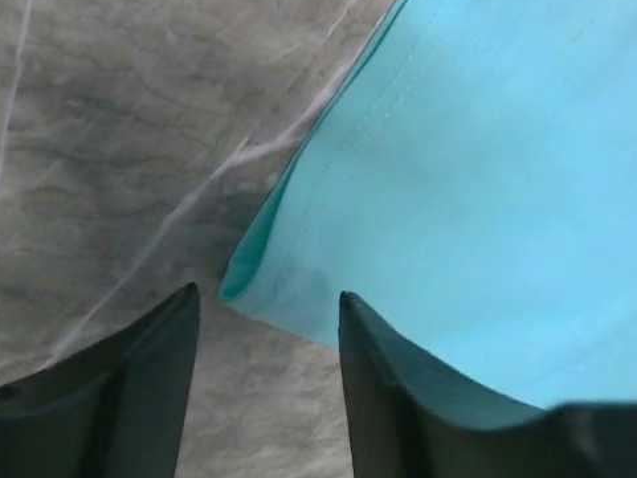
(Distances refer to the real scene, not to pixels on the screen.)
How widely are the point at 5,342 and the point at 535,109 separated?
0.632 ft

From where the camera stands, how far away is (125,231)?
138 mm

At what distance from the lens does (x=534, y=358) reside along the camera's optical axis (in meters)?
0.274

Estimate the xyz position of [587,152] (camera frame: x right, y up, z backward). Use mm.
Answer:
(113, 36, -224)

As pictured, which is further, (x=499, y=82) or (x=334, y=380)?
(x=334, y=380)

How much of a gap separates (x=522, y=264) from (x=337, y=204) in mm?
109

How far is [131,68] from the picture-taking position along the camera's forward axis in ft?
0.401

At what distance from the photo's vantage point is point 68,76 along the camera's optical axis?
11.6 centimetres

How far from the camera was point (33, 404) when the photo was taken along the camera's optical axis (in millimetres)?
66

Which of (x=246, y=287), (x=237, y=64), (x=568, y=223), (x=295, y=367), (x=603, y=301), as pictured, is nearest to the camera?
(x=237, y=64)

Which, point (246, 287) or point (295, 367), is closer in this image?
point (246, 287)

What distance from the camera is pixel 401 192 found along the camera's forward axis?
18.2cm

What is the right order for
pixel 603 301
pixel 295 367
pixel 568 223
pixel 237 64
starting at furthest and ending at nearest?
pixel 603 301 > pixel 568 223 > pixel 295 367 > pixel 237 64

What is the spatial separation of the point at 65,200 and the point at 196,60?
0.159ft

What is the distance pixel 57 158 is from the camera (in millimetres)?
122

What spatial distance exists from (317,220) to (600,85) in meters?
0.131

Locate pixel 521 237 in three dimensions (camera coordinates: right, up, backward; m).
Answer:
(0.086, 0.001, -0.226)

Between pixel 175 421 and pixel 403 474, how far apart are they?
7.0 centimetres

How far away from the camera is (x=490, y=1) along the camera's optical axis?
16.7 centimetres

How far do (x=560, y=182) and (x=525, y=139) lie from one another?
3.5cm

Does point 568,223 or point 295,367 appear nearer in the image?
point 295,367

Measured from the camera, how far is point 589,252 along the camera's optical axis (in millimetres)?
258

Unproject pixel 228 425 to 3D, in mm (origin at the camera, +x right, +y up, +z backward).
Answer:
(-33, -68, -188)
